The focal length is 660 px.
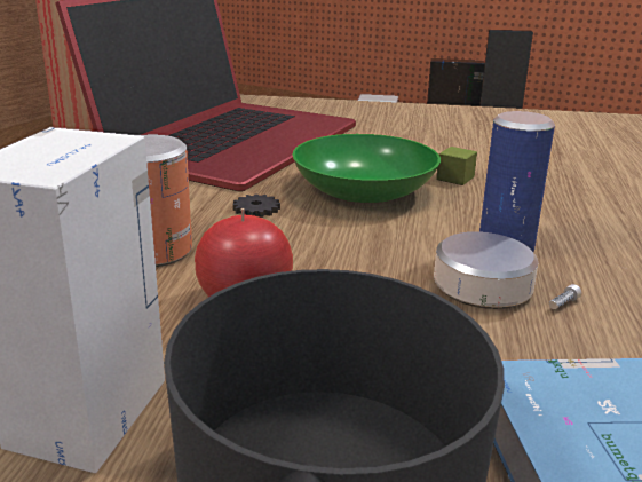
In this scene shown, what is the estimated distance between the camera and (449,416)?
0.41m

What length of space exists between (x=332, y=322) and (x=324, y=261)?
0.672 ft

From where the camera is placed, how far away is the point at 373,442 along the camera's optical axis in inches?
16.29

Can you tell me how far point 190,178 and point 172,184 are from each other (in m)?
0.23

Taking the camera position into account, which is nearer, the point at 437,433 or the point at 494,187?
the point at 437,433

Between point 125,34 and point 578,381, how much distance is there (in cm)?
74.8

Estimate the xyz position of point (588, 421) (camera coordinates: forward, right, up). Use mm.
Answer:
(395, 152, -103)

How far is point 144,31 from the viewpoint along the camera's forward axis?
3.073 ft

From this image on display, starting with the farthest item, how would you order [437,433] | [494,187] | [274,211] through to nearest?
1. [274,211]
2. [494,187]
3. [437,433]

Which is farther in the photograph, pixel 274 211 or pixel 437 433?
pixel 274 211

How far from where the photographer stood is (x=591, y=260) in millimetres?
652

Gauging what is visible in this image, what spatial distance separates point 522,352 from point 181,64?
712mm

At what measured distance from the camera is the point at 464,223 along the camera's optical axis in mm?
722

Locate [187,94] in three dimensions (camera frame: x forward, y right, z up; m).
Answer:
(1.016, -0.211, 0.231)

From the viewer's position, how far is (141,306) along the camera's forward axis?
16.23 inches

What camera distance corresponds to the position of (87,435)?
374 mm

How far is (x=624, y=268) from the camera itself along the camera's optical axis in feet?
2.10
